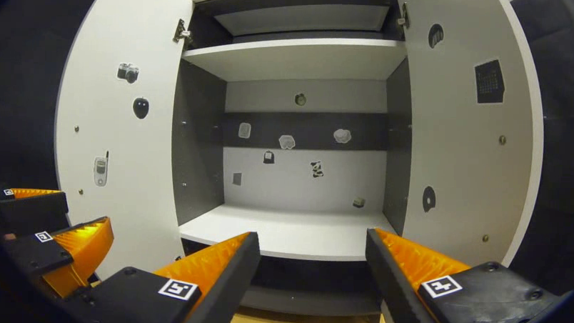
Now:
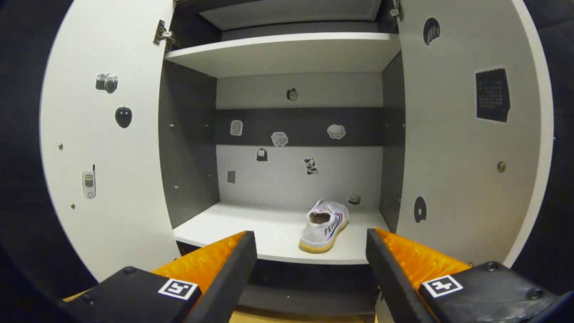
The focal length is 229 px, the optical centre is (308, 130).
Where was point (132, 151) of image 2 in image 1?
[146, 142]
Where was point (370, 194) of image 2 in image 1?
[374, 198]
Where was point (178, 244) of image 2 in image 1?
[182, 241]
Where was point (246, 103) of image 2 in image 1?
[255, 107]
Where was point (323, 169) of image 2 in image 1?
[328, 172]
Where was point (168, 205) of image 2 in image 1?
[176, 201]
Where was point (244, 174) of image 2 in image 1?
[250, 176]
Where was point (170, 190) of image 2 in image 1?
[179, 186]
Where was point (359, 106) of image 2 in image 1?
[364, 112]
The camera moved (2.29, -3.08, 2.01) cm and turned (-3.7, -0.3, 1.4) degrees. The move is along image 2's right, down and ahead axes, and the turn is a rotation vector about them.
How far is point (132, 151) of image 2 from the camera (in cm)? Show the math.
Match in image 1: (146, 142)
Lens distortion: too large to triangulate
Estimated depth ≈ 31.2 cm
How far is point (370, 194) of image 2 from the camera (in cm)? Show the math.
Match in image 1: (374, 198)
Lens distortion: too large to triangulate
Estimated depth ≈ 62.7 cm
